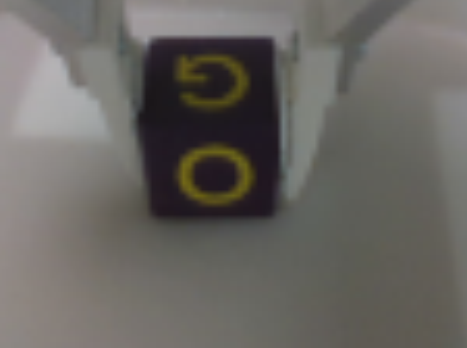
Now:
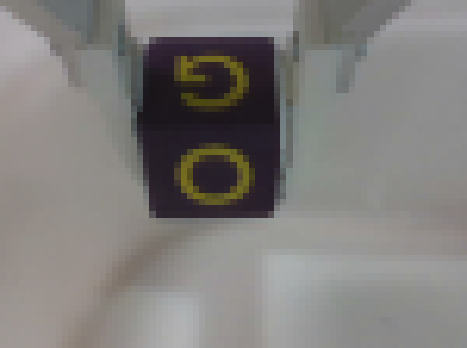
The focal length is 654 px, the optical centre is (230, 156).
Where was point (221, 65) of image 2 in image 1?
moved
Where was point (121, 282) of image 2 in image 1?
out of view
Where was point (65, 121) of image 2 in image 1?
out of view
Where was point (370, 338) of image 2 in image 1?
hidden
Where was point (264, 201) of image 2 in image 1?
moved
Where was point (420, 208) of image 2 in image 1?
[237, 6]
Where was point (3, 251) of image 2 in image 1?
out of view
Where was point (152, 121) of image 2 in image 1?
moved
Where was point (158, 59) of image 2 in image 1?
moved
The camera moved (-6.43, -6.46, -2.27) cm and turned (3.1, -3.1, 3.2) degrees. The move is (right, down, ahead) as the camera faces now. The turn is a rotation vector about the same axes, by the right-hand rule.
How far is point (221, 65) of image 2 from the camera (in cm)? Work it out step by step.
In image 1: it moved, so can't triangulate
Depth: about 17.4 cm
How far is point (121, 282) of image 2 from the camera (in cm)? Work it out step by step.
In image 1: out of view, so can't triangulate
Depth: about 25.3 cm
